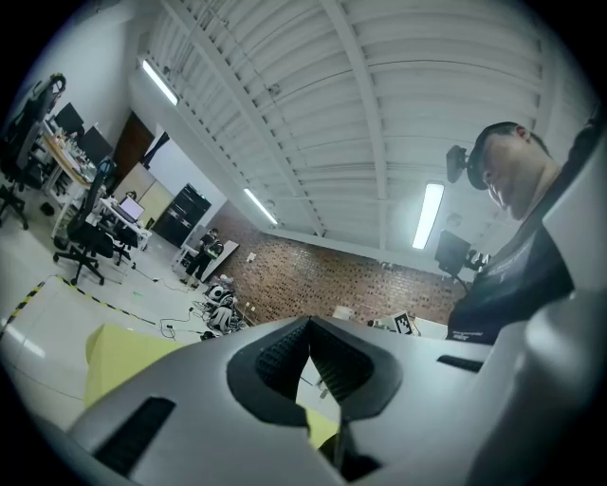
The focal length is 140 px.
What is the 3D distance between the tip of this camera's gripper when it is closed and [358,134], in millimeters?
1927

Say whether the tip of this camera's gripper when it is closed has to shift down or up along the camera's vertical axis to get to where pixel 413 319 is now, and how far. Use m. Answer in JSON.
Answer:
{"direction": "down", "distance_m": 0.993}

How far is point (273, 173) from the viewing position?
8.606 feet

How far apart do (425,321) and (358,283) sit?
4.300 feet

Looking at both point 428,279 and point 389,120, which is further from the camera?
point 428,279

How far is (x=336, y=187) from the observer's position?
2.265 meters

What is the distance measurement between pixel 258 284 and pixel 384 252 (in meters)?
3.122

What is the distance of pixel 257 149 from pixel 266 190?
1.098 metres

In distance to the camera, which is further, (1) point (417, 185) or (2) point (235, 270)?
(2) point (235, 270)

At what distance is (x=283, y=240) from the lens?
13.568 ft

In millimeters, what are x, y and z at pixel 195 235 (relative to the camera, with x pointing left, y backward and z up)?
(6012, -6611, 450)

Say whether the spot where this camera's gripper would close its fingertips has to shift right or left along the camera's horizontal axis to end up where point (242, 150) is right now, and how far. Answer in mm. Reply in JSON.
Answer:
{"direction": "left", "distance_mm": 1287}

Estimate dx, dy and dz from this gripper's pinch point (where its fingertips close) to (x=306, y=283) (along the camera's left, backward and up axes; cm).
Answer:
(2.2, -296.4, -80.3)

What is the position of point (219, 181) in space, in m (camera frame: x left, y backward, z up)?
(2.281, -3.224, 1.624)

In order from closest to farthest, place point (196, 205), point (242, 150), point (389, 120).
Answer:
point (389, 120)
point (242, 150)
point (196, 205)

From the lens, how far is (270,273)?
3.638 m

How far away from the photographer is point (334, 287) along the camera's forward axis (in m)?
2.772

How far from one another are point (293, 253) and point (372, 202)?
7.456 ft

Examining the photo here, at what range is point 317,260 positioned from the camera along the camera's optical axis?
3283 mm

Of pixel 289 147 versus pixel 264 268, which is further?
pixel 264 268

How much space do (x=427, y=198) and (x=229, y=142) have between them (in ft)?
11.094

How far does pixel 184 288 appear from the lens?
2.572 metres

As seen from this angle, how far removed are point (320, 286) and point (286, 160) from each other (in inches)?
96.82

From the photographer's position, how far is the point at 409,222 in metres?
2.078

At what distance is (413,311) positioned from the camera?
1.933 m

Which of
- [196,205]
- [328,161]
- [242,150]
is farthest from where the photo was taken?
[196,205]

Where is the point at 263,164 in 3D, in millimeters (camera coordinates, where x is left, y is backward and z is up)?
(863, -2530, 1553)
